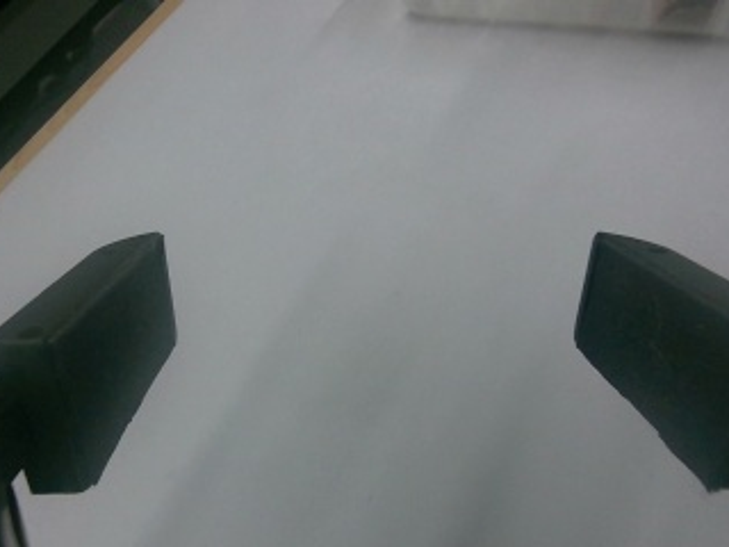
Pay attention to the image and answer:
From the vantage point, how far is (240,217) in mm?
249

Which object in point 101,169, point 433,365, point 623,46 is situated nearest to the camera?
point 433,365

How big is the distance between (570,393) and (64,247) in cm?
27.3

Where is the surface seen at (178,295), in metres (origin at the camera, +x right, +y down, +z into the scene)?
(-0.090, 0.010, 0.235)

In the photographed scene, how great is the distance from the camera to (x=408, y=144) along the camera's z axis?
0.793ft

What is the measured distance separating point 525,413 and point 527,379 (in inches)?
0.46

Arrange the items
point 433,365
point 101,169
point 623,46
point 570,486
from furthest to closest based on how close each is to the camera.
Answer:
point 101,169 > point 623,46 > point 433,365 > point 570,486

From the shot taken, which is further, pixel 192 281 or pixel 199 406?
pixel 192 281

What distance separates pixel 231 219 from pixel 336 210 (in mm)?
57

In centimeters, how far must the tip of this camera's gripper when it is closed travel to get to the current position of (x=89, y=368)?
5.8

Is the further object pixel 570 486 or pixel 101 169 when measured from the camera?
pixel 101 169

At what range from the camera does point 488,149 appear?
0.743 ft

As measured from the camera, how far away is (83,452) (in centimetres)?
6.9

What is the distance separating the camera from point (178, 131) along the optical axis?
0.997 feet

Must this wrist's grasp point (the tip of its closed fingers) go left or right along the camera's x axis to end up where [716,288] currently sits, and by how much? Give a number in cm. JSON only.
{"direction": "right", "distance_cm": 5.4}

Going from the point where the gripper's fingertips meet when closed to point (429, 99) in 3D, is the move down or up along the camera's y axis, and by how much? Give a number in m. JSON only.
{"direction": "up", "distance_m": 0.084}

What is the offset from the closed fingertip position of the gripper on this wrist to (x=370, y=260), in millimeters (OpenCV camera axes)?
(2, -1, 106)

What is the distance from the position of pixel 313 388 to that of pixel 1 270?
22.6cm

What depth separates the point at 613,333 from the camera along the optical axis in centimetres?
9.3

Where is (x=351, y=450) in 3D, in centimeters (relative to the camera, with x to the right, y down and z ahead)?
(-0.5, 6.2, 17.5)

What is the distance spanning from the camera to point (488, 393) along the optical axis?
6.76 inches

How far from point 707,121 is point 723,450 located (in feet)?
0.581

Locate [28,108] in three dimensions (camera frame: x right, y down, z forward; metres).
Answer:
(-1.054, -0.518, 1.492)

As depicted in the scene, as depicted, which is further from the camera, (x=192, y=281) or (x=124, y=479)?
(x=192, y=281)

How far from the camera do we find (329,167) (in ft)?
0.817

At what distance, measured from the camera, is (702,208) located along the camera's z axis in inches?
7.26
